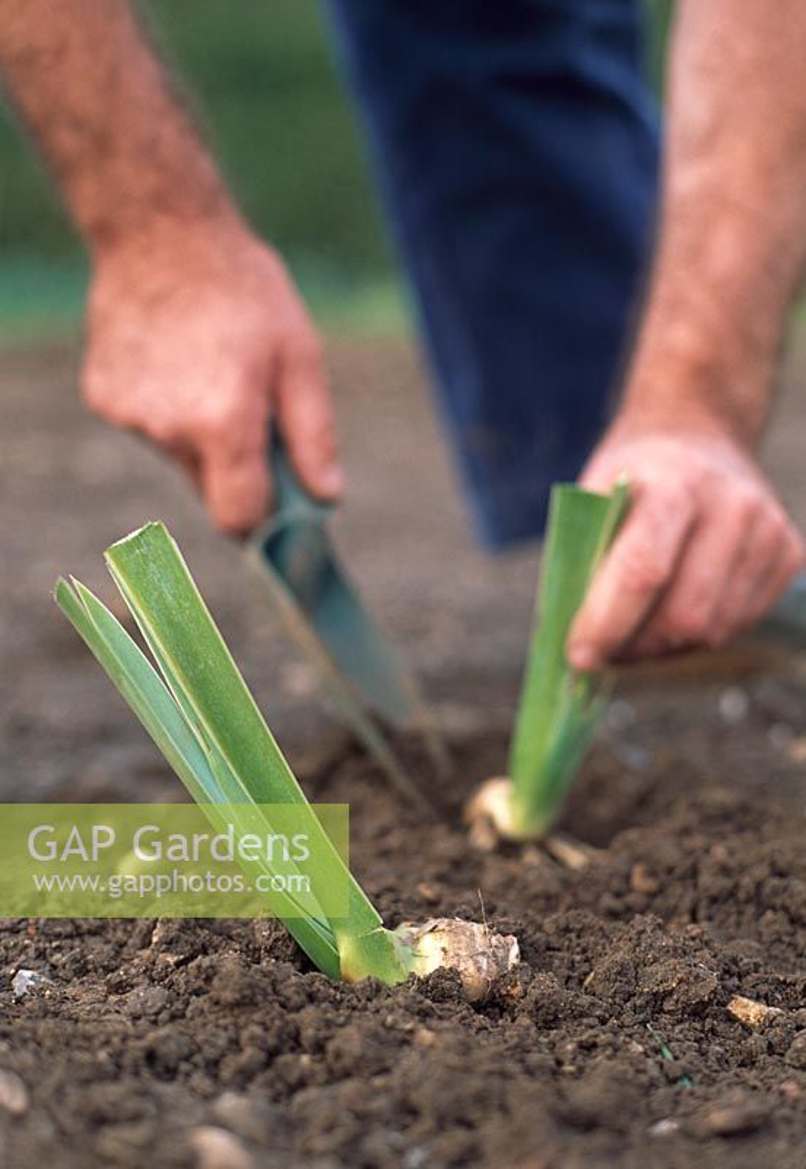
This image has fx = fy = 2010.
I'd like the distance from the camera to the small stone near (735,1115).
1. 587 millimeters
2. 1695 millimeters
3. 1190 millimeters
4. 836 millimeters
1
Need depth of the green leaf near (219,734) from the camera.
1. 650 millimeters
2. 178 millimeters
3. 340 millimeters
1
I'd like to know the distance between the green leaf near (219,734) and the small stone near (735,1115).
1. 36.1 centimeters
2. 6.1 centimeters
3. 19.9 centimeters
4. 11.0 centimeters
3
